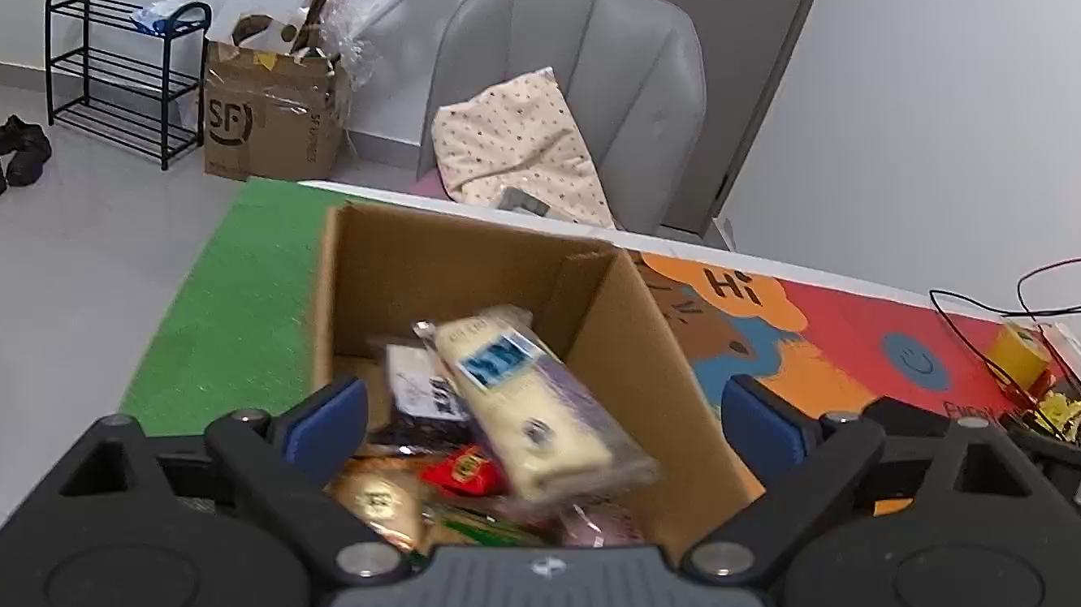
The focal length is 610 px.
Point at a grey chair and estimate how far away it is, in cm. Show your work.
Location: (585, 76)
Edges: (436, 55), (702, 127)
Span in pixels = √((702 - 436)² + (127 - 55)²) = 276 px
True span ≈ 46.7 cm
Distance from the camera = focal length · true span / span in pixels = 610 · 46.7 / 276 = 103.2 cm
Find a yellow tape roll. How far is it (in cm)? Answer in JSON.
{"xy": [1026, 345], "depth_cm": 53.8}
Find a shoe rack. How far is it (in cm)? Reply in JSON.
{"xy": [118, 70], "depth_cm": 172.7}
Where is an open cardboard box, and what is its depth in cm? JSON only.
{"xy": [618, 329], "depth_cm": 31.6}
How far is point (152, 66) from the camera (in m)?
1.74
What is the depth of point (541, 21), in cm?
103.1
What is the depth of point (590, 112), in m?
1.09
